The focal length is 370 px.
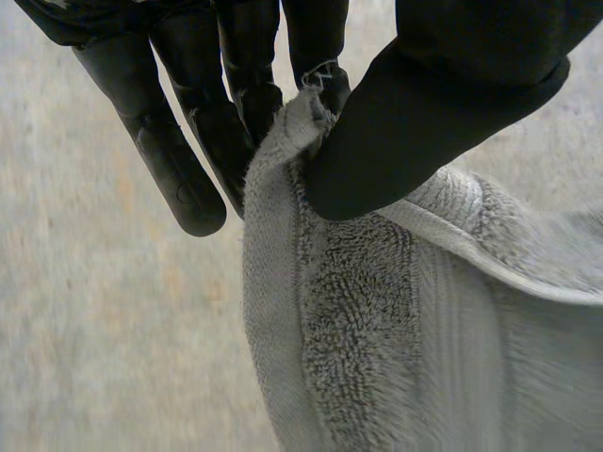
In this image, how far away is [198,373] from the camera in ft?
1.763

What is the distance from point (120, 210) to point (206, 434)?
353 millimetres

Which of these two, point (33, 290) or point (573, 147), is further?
point (573, 147)

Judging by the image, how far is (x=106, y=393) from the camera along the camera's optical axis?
512 millimetres

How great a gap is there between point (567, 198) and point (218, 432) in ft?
2.426

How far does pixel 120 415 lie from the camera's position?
51.1 centimetres

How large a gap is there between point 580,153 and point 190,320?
0.789m

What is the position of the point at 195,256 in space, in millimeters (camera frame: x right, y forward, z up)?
(-163, 563, -42)

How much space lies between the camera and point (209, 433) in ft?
1.729

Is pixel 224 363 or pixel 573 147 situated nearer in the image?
pixel 224 363

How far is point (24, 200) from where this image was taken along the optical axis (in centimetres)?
53.6

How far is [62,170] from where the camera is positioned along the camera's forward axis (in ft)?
1.811

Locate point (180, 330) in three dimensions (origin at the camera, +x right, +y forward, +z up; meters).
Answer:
(-0.179, 0.542, -0.150)

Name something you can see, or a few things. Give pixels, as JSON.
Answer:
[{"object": "towel", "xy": [377, 321]}]

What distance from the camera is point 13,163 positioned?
0.543 m

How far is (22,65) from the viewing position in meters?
0.569

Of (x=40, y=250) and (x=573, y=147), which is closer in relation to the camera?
(x=40, y=250)

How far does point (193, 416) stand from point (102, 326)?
0.605 ft
